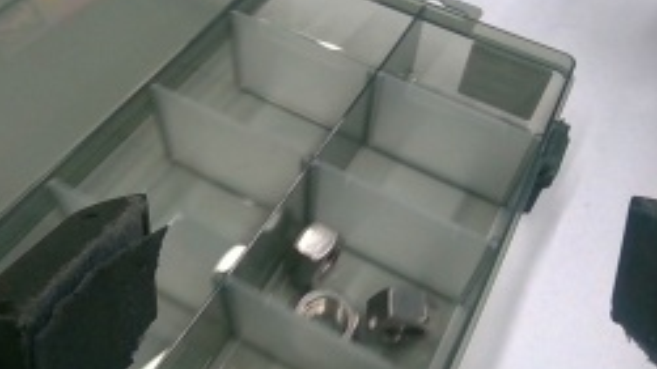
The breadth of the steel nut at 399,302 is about 19mm.
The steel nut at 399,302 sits 178mm from the camera.
